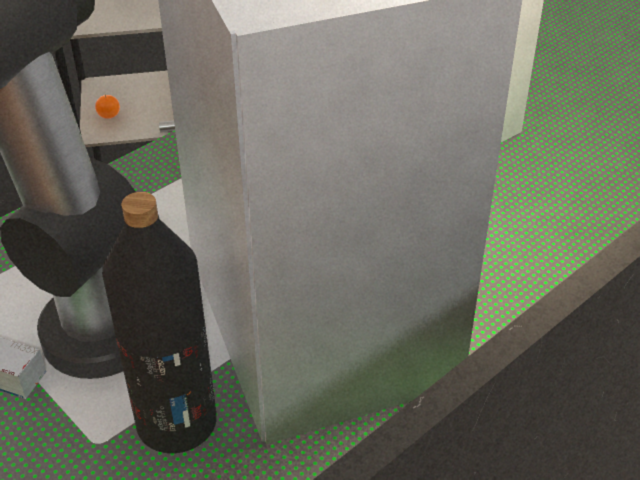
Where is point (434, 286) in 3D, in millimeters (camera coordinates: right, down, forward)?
(113, 46, 953)

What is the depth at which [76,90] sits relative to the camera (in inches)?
123.92

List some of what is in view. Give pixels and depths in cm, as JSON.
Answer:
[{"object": "bottle", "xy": [160, 329], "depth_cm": 89.0}]

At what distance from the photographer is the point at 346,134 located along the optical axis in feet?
2.584

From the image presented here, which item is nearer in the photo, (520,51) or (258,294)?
(258,294)

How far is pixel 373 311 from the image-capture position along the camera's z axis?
94.6cm

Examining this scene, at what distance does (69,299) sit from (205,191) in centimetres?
19.8

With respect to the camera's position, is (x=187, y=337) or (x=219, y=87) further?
(x=187, y=337)

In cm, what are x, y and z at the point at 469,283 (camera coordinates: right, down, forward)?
(15.1, 4.4, 96.9)

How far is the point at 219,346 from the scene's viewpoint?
3.707 feet

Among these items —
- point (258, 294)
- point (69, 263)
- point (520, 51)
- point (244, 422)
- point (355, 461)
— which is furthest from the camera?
point (520, 51)

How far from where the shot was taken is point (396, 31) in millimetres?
738

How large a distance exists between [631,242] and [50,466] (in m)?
0.658

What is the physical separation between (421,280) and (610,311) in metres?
0.311

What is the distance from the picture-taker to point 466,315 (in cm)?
100.2

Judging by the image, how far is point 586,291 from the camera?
60.5 cm

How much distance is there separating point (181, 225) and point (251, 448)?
375 mm

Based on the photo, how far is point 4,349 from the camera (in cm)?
107.5
